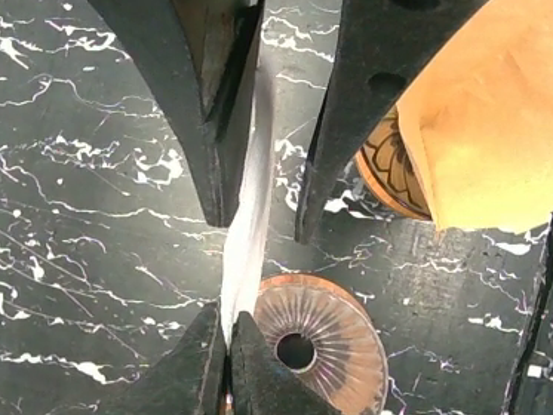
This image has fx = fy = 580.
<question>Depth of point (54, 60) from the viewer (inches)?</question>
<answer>20</answer>
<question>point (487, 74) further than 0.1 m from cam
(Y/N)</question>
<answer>Y</answer>
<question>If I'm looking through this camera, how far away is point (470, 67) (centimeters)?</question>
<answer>32</answer>
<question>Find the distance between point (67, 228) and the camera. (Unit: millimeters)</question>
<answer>501</answer>
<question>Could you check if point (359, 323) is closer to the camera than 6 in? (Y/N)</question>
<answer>N</answer>
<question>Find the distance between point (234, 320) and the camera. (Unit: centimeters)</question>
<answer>13</answer>
